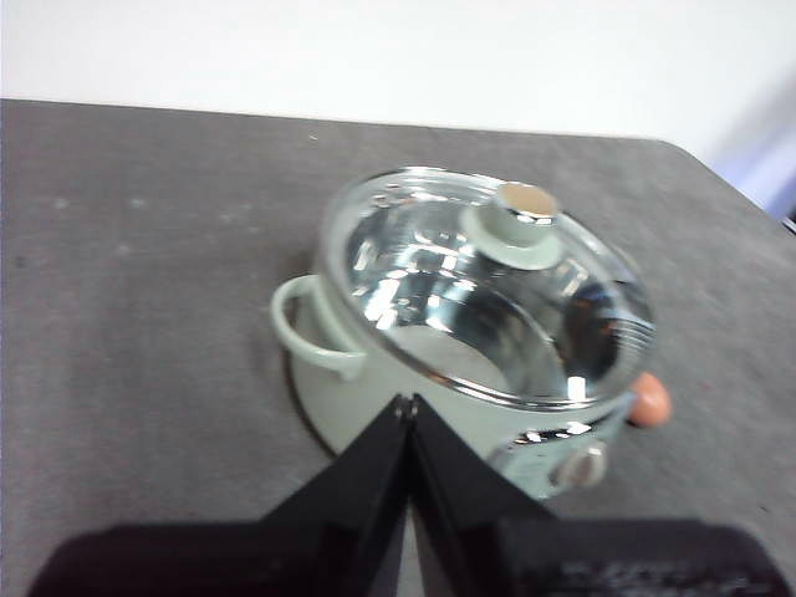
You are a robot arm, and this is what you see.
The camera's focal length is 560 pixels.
<question>To check whether a tray fits between them, you run a ruler from the egg at (651, 411) toward the lid. Which way in the picture does it point, right or left?</question>
<answer>left</answer>
<question>Tapping the lid on its right side as the camera sees it: will that move the lid away from the egg at (651, 411)?</question>
<answer>yes</answer>
<question>Plotting raw top-origin pixel (x, y) centers on a standard y-up chart, which point sits nearer the chart's top, the lid or the egg at (651, 411)?</question>
<answer>the egg</answer>
<question>Which of the lid or the egg at (651, 411) has the larger y coordinate if y increases upward in the image?</question>
<answer>the lid</answer>
